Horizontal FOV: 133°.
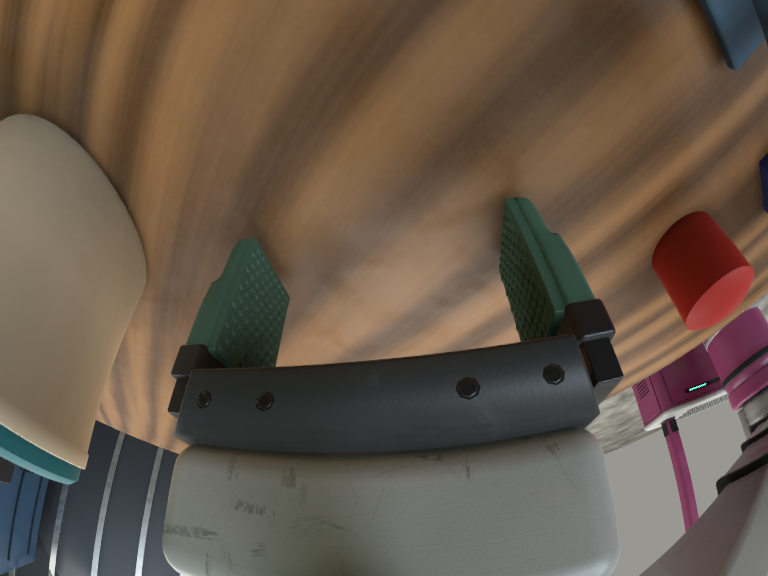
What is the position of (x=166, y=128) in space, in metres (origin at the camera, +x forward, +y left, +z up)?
(0.093, 0.080, 0.059)

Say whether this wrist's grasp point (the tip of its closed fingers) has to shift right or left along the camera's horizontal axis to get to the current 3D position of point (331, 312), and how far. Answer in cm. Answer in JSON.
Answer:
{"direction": "left", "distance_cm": 2.7}

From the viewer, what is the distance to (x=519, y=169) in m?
0.108

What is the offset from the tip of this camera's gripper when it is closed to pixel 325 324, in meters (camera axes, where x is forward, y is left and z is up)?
(0.048, 0.032, -0.034)

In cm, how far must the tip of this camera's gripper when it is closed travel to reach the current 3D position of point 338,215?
2.3

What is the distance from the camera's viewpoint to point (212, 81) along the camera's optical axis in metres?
0.083

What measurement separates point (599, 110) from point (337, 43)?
0.295 feet

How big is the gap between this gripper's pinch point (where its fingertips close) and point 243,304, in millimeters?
57

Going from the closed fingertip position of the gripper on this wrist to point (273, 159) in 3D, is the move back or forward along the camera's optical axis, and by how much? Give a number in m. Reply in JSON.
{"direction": "back", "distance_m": 0.024}

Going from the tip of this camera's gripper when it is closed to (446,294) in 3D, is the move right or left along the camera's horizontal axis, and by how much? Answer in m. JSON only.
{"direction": "right", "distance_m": 0.031}

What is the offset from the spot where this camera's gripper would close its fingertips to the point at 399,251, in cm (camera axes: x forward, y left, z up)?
(0.9, -0.7, 0.1)

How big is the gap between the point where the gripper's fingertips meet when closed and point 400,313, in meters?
0.049

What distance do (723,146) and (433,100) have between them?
0.140 metres

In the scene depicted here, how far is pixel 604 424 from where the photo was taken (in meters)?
2.982

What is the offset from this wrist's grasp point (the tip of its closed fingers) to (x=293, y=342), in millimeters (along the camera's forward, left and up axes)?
(63, 54, -47)

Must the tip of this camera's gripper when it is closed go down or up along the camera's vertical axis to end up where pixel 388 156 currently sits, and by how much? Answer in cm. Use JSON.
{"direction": "up", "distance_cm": 3.1}

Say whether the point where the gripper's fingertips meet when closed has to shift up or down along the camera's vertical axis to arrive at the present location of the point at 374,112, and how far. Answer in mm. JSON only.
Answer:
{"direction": "up", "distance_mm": 42}

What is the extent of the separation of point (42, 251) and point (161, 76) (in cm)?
7.4

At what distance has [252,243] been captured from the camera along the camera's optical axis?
0.395 ft

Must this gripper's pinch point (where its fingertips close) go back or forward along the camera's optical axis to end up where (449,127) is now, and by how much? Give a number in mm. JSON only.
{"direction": "back", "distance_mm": 32}
